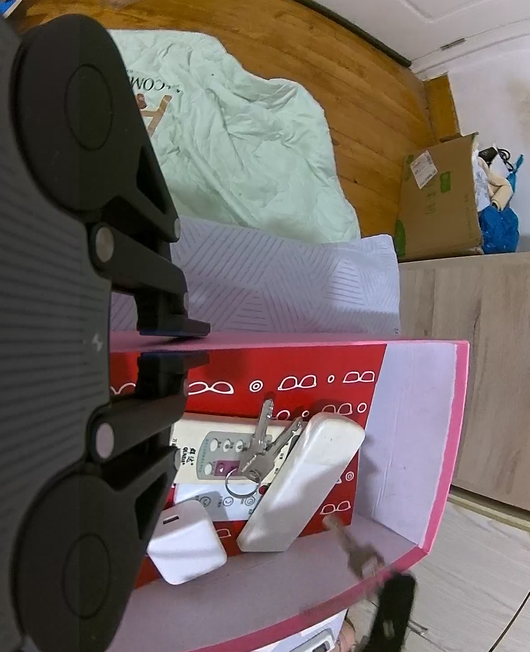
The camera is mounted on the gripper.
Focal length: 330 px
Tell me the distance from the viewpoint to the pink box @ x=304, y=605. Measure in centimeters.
Maybe 18.2cm.
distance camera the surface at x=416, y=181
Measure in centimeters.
Its depth is about 79.1cm.
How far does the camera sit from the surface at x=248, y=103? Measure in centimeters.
I'd say 56.1cm.
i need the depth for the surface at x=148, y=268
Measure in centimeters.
7.9cm, roughly.
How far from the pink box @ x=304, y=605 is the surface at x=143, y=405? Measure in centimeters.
22.4cm or so.
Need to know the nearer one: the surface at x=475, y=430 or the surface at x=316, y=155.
Going with the surface at x=475, y=430.
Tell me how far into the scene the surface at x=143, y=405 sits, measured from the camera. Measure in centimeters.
About 7.5cm.
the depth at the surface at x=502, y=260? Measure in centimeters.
Its depth is about 48.9cm.
